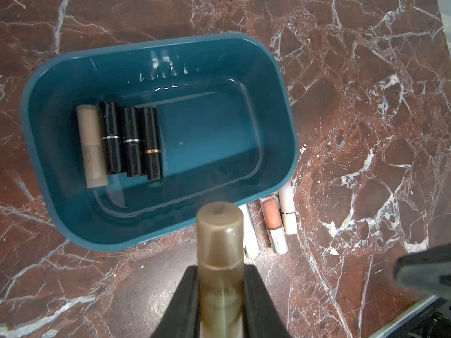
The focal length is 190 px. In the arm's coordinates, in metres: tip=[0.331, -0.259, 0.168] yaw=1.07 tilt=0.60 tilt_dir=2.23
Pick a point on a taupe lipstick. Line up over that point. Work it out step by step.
Taupe lipstick: pixel (219, 234)
Spot straight below the gripper: (221, 275)
Error right in the image ~ -0.008 m
Error up in the image ~ 0.025 m
Image right, in the arm's axes = (cos(yaw), sin(yaw)) = (cos(1.07), sin(1.07)) = (0.480, 0.877)
Image up, in the arm's axes = (-sin(yaw), cos(yaw)) = (-0.877, 0.480)
Move = error right * image right + error up * image up = -0.008 * (0.480, 0.877) + 0.025 * (-0.877, 0.480) = (-0.026, 0.005) m
Goal = tip + move = (0.331, -0.259) + (-0.026, 0.005) = (0.305, -0.254) m
Distance to move = sqrt((-0.026)**2 + 0.005**2) = 0.026 m
Lined up already (within 0.02 m)? 0.026 >= 0.02, so no
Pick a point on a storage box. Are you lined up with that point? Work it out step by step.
Storage box: pixel (28, 122)
Spot straight below the gripper: (221, 275)
Error right in the image ~ -0.137 m
Error up in the image ~ 0.090 m
Image right, in the arm's axes = (cos(yaw), sin(yaw)) = (cos(1.07), sin(1.07)) = (0.480, 0.877)
Image up, in the arm's axes = (-sin(yaw), cos(yaw)) = (-0.877, 0.480)
Move = error right * image right + error up * image up = -0.137 * (0.480, 0.877) + 0.090 * (-0.877, 0.480) = (-0.145, -0.077) m
Goal = tip + move = (0.331, -0.259) + (-0.145, -0.077) = (0.186, -0.336) m
Distance to move = sqrt((-0.145)**2 + (-0.077)**2) = 0.164 m
Lined up (within 0.02 m)? 0.164 >= 0.02, so no
